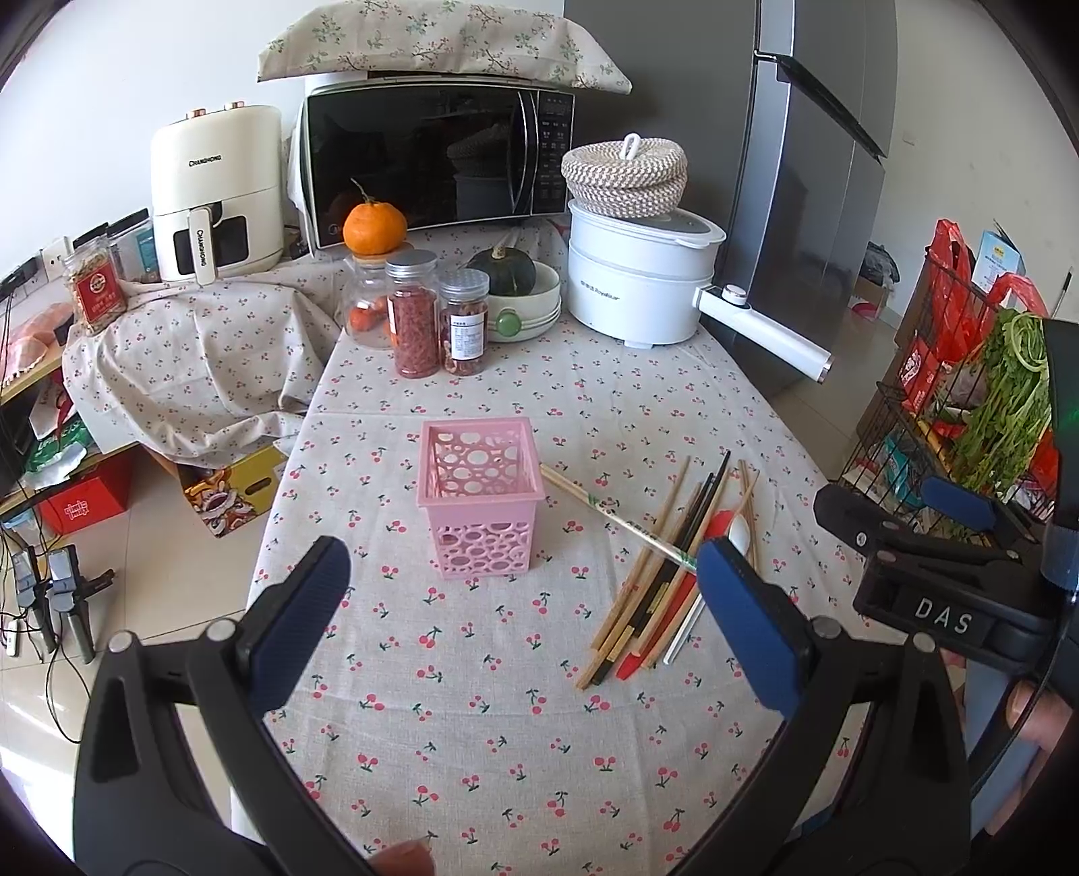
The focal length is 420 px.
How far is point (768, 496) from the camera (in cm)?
37.1
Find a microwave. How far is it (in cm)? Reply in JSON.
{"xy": [455, 150], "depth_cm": 53.5}
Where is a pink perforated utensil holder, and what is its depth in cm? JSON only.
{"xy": [485, 521], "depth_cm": 25.6}
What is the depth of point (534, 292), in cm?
56.5
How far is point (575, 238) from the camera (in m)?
0.54
